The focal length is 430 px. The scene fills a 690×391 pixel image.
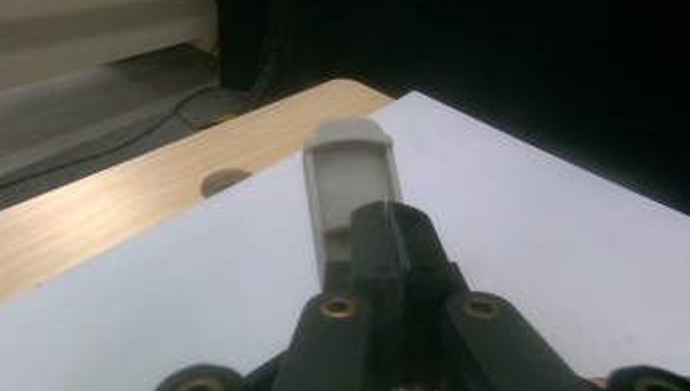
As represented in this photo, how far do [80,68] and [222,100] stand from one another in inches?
20.28

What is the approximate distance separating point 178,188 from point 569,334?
12.09 inches

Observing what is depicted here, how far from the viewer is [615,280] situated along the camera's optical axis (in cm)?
31.0

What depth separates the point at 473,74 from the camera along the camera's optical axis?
89.8 cm

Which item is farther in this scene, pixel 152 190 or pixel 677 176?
pixel 677 176

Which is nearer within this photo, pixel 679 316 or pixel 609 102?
pixel 679 316

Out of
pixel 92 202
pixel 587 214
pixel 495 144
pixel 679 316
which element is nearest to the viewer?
pixel 679 316

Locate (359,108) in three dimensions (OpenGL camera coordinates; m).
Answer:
(0.017, 0.098, -0.495)

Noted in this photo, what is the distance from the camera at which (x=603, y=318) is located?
0.923ft

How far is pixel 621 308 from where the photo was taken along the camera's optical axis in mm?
290

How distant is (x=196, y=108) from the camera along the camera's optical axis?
1648 mm

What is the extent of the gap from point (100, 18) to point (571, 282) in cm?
143.4

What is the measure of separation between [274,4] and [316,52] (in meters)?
0.202

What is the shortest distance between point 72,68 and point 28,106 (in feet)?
1.209

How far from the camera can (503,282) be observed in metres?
0.294

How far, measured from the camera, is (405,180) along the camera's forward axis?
1.214ft

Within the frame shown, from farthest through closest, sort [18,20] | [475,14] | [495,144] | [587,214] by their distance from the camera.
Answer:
[18,20] → [475,14] → [495,144] → [587,214]

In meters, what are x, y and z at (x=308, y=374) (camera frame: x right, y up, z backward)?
(-0.005, -0.024, -0.057)

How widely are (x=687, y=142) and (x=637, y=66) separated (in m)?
0.146

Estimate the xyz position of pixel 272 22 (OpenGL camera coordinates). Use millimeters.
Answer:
(-217, 513, -1305)

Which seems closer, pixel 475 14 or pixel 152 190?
pixel 152 190

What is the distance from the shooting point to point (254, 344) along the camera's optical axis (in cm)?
23.6

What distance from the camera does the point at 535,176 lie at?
0.401 meters
